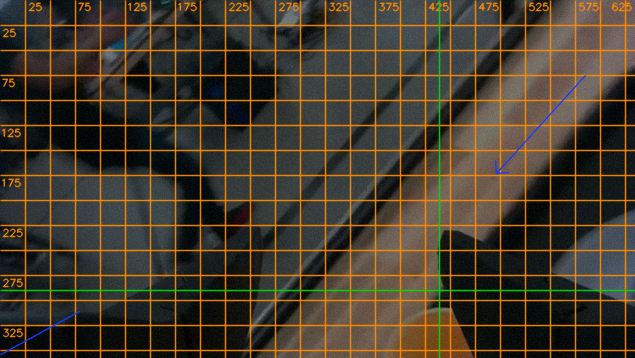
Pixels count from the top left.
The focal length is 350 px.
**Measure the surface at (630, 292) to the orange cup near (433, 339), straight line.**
~0.15 m

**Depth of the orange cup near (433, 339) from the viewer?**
~0.27 m

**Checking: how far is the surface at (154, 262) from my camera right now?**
~2.30 m

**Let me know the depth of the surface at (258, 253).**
~0.10 m

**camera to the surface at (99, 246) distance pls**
~2.93 m

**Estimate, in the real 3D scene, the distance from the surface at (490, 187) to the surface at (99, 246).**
~3.32 m

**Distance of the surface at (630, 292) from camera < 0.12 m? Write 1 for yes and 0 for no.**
0

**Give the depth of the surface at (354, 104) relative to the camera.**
~2.08 m

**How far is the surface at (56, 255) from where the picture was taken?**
~3.04 m

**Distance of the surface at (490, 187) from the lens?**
~0.38 m

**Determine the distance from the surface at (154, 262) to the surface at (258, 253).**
~2.51 m

